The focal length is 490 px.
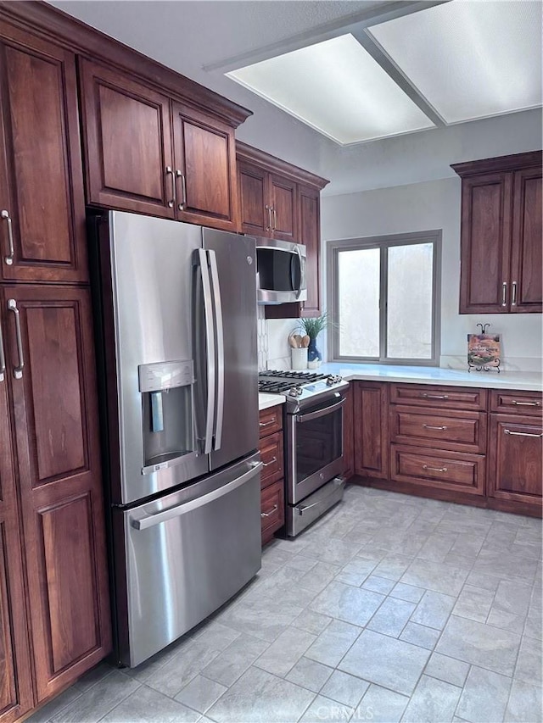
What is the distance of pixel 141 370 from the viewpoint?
1.82 metres

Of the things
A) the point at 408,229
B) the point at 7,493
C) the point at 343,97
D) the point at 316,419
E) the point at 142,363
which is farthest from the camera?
the point at 408,229

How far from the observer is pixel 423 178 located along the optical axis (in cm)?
397

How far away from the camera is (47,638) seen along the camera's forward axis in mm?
1686

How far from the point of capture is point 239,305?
232cm

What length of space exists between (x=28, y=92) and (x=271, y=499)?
2273 millimetres

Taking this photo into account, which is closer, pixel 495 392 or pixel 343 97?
pixel 343 97

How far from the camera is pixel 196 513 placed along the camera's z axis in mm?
2092

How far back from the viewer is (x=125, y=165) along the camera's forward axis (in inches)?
73.7

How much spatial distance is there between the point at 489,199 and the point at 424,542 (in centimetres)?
242

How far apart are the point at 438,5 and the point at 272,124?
117 centimetres

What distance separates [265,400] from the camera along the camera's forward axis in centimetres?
281

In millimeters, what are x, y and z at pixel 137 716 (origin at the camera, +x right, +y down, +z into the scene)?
(-477, 1261, 1723)

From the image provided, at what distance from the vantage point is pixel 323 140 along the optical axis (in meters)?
2.94

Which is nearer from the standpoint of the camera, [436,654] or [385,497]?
[436,654]

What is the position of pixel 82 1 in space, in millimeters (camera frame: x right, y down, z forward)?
(-589, -1125, 1516)

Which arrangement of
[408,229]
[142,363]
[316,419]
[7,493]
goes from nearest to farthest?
[7,493] < [142,363] < [316,419] < [408,229]

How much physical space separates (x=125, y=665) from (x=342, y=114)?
2773mm

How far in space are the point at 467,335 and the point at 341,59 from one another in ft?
8.53

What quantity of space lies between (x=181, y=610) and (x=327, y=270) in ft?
11.2

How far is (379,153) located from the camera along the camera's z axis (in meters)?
3.22

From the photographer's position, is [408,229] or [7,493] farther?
[408,229]

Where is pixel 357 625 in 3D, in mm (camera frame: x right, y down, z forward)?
(393, 1205, 2219)
